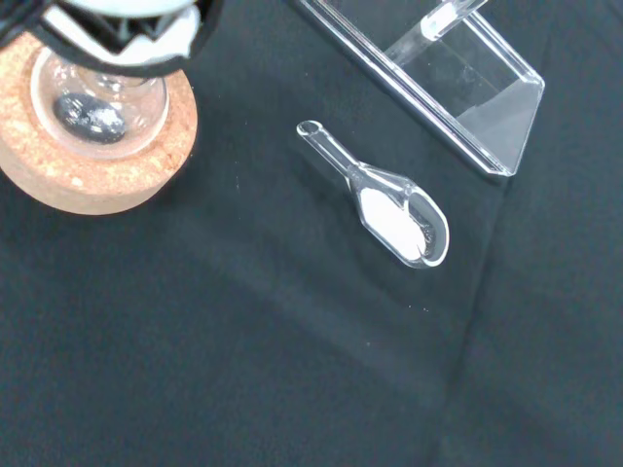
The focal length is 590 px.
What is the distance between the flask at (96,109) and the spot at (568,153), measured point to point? 34.5 cm
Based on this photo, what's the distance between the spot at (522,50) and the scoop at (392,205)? 20.3 cm
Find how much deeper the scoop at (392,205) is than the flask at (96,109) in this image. 9.6 cm
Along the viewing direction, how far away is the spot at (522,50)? 44.3 cm
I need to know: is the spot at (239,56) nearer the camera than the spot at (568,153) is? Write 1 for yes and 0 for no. 1
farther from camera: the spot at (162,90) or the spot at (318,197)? The spot at (318,197)
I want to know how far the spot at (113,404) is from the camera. 23.7 cm
